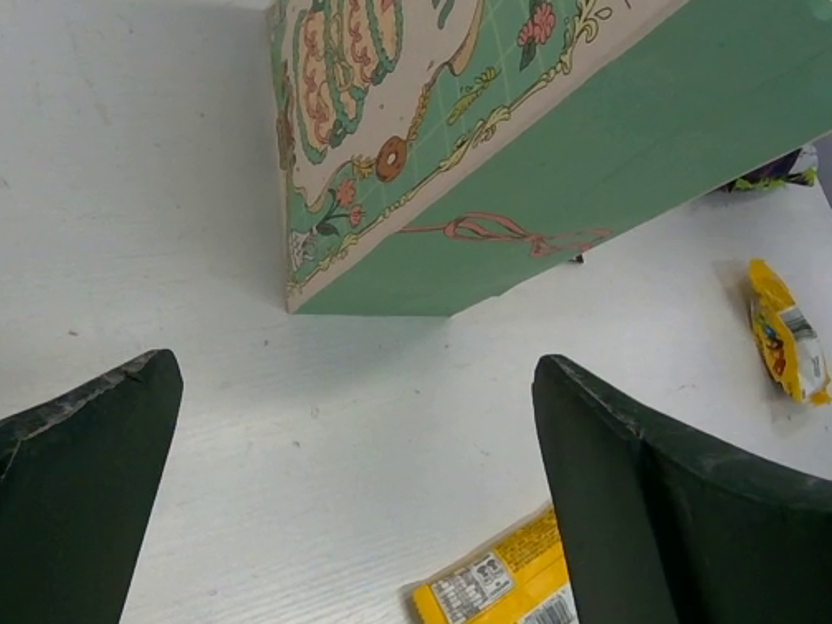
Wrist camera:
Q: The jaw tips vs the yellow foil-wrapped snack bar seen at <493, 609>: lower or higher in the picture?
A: higher
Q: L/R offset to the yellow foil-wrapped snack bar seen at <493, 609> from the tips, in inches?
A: right: 2.6 inches
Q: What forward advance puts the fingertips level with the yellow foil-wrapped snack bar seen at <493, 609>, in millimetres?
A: 6 millimetres
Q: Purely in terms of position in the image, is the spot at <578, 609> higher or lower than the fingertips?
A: lower
